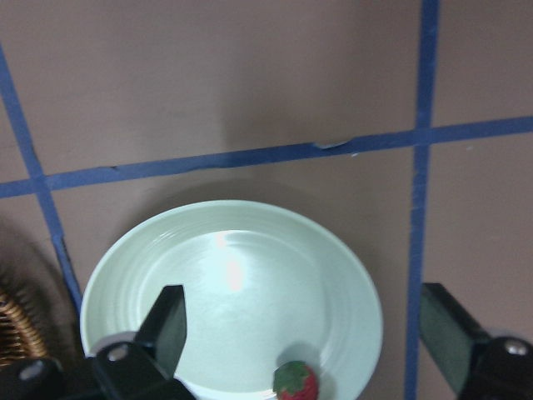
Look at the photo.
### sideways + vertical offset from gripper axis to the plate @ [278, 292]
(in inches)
0.4 left, 1.8 down

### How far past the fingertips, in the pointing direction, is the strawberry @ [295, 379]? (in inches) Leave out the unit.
3.4

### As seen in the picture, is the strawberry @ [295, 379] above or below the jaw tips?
below

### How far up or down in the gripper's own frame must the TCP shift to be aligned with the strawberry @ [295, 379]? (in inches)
4.1 down

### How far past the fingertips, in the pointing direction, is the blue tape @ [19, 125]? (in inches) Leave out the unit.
3.3

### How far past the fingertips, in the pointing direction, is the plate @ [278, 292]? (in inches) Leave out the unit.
3.8

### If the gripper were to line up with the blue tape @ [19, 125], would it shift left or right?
left

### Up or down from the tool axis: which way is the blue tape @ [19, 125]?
up

